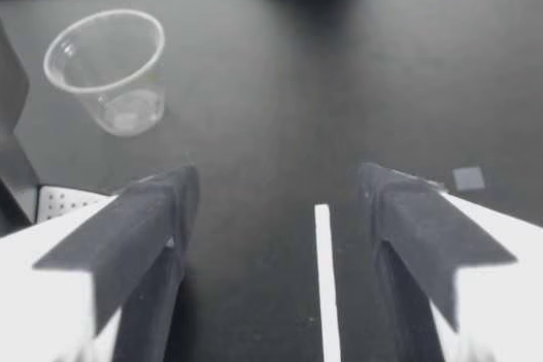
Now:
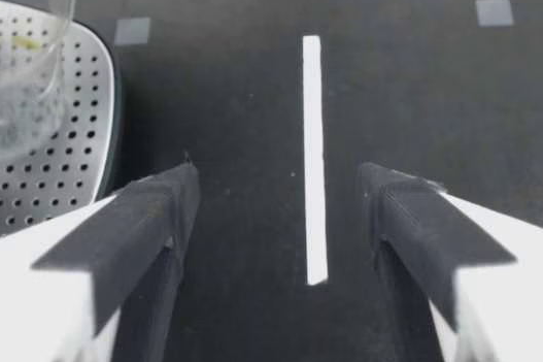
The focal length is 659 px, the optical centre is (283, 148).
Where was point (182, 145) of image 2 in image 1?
[220, 298]
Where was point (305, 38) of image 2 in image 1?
[316, 206]
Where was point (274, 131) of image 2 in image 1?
[294, 283]
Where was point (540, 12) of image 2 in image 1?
[503, 175]
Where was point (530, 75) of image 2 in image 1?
hidden
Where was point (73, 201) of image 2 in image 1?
hidden
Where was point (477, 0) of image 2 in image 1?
[452, 168]
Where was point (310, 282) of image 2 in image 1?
out of view
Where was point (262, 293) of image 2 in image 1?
out of view
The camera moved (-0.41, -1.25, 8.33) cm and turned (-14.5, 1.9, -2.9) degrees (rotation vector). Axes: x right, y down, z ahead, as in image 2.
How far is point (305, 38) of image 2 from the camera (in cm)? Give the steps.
In image 1: (316, 206)
Lens distortion: small
Without the rotation = (316, 206) rotated by (14.5, -1.9, 2.9) degrees = (295, 39)
Shift in x = 295 − 305 = -10 px
Pixels from centre = 295 − 283 = 12 px
Depth = (focal length × move right − pixels from centre × move ahead) / shift = (659 × (-0.41) − 12 × 8.33) / (-10) = (-270.19 − 99.96) / (-10) = -370.15 / (-10) = 37.0 cm
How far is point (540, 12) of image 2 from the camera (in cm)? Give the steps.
In image 1: (503, 175)
Lens distortion: small
Without the rotation = (503, 175) rotated by (14.5, -1.9, 2.9) degrees = (486, 18)
Shift in x = 486 − 540 = -54 px
Pixels from centre = 486 − 283 = 203 px
Depth = (focal length × move right − pixels from centre × move ahead) / shift = (659 × (-0.41) − 203 × 8.33) / (-54) = (-270.19 − 1690.99) / (-54) = -1961.18 / (-54) = 36.3 cm
